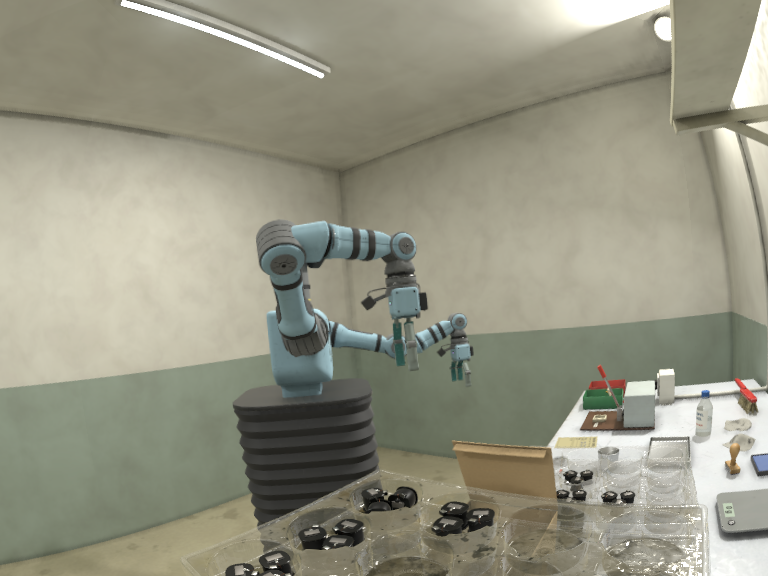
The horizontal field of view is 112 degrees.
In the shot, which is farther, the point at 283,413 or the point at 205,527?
the point at 205,527

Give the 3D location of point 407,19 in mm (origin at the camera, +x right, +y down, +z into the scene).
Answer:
(115, -1317, 1620)

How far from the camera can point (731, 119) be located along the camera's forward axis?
461 mm

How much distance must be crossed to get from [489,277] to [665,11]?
2.178 m

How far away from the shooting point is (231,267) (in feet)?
9.068

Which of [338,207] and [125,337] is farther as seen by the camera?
[338,207]

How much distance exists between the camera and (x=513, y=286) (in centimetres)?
274.1

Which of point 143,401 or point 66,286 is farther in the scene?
point 143,401

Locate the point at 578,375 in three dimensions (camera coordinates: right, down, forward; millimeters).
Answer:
(1338, 602, 2438)

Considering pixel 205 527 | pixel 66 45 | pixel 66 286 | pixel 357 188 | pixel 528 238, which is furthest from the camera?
pixel 357 188

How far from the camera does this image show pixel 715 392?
1.214 metres

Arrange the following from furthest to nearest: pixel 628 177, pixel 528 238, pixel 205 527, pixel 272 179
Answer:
pixel 272 179, pixel 528 238, pixel 628 177, pixel 205 527

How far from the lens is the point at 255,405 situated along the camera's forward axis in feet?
3.183

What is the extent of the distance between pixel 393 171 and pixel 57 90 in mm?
2712

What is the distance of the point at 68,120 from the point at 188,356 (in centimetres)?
180.0

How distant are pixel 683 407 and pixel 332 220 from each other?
3.181m

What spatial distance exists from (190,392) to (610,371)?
9.282 ft

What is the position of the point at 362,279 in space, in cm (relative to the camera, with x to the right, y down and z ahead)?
(-19.8, -7.8, 362.8)

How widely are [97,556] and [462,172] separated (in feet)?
12.106

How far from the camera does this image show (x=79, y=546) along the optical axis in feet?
4.984

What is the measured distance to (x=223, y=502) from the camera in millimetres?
2406

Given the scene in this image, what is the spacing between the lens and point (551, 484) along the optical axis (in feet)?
1.844

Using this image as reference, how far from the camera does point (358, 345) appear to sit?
1334 millimetres
